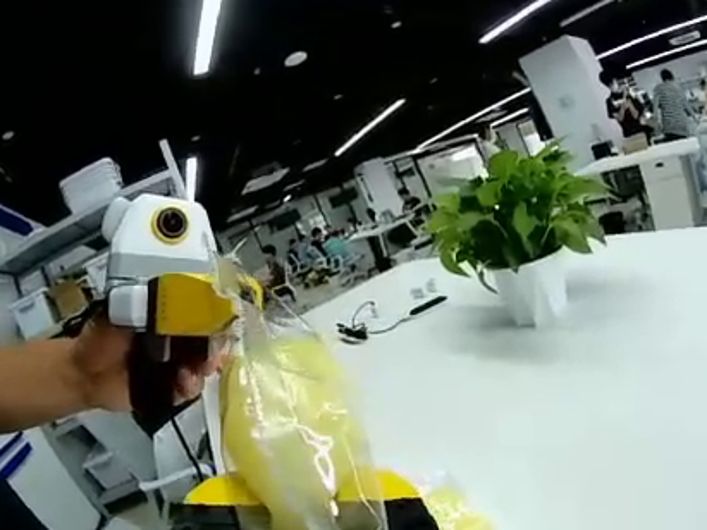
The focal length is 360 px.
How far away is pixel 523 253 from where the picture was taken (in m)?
0.592

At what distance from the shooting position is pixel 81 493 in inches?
63.80

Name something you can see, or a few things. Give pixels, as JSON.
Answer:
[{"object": "clear plastic bag", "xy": [293, 468]}]

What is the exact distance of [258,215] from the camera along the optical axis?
5.837 metres

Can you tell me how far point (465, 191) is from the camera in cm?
62.2

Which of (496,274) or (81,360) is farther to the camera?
(496,274)

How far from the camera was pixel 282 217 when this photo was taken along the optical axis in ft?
19.451

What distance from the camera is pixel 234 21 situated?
7.652ft

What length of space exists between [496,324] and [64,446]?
2.753 metres

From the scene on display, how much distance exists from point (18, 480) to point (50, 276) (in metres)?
2.103

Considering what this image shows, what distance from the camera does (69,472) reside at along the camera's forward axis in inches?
63.20

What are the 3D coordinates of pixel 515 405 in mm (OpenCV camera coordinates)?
(230, 185, 440)

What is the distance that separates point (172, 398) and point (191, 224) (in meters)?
0.123

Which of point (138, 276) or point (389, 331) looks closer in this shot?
point (138, 276)

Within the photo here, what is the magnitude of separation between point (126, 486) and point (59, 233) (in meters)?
1.795

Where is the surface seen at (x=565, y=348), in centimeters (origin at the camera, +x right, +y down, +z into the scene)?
(35.0, 12.3, 50.9)

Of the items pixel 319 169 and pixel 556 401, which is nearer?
pixel 556 401

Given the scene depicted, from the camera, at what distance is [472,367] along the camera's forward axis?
1.953ft
